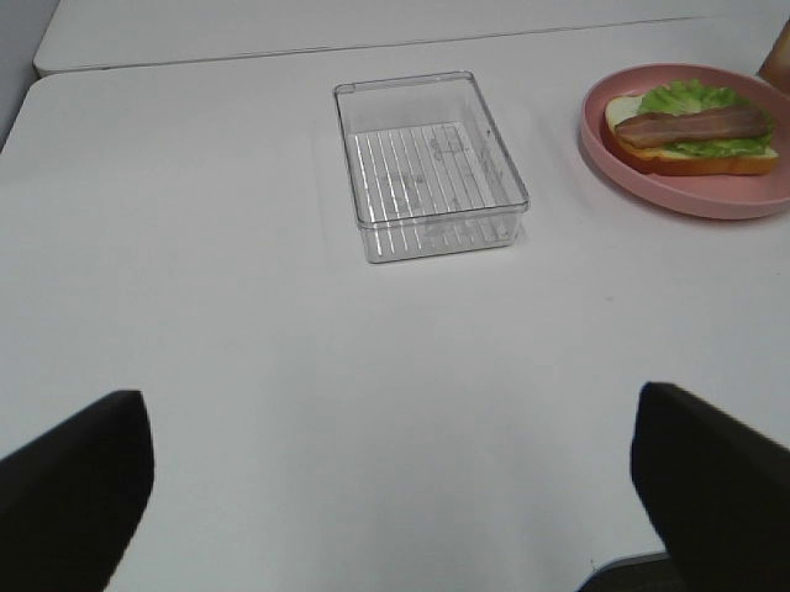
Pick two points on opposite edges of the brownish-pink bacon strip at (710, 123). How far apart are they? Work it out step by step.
True span ≈ 13.1 cm
Edges: (616, 133), (764, 118)
Apparent span = √((764 - 616)² + (133 - 118)²) = 149 px
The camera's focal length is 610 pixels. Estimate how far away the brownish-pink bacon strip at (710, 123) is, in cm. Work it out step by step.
Depth = focal length · true span / apparent span = 610 · 13.1 / 149 = 53.6 cm
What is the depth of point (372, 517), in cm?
35.5
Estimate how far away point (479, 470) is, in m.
0.373
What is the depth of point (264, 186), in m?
0.548
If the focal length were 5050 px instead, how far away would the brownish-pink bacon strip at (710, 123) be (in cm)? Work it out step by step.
Depth = focal length · true span / apparent span = 5050 · 13.1 / 149 = 444.0 cm
